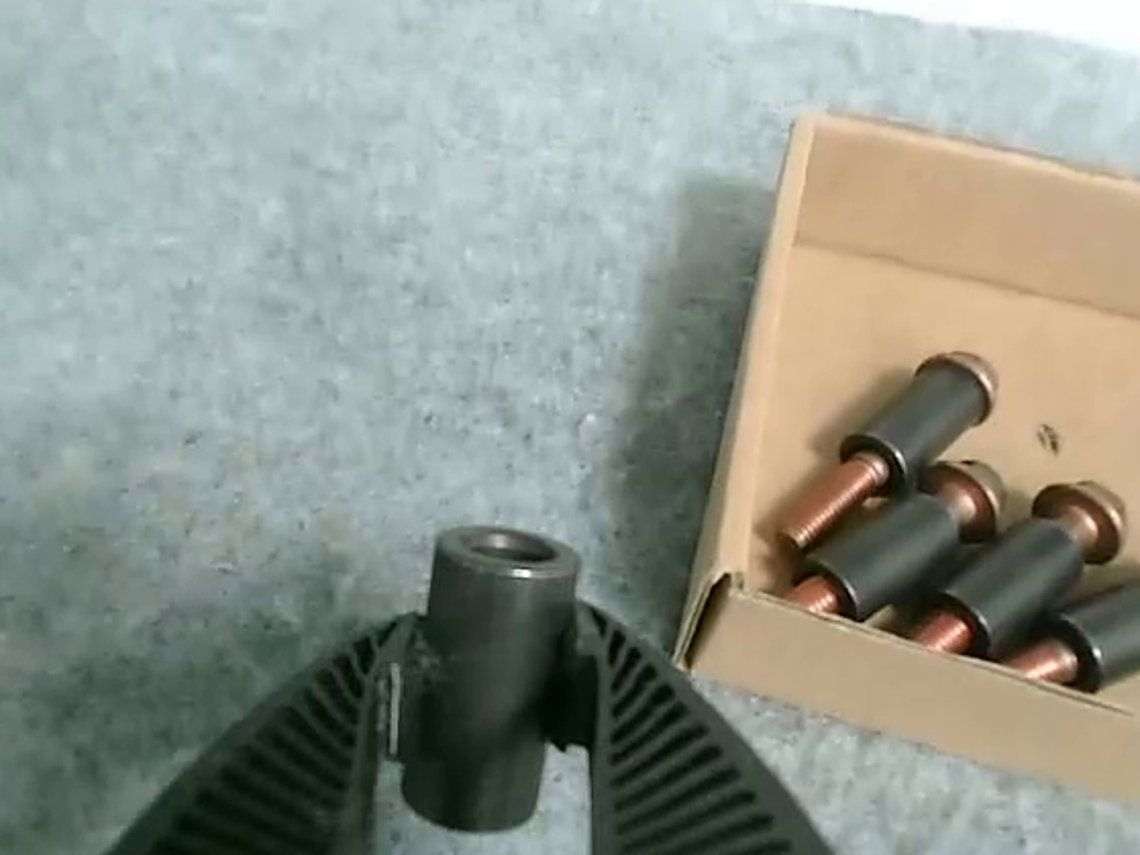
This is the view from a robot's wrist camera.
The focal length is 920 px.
Between the brown cardboard box and the smooth black tubular sleeve at pixel x=890, y=551, the one closer to the camera is the smooth black tubular sleeve.
The width across the smooth black tubular sleeve at pixel x=890, y=551 works out to 1.7 cm.
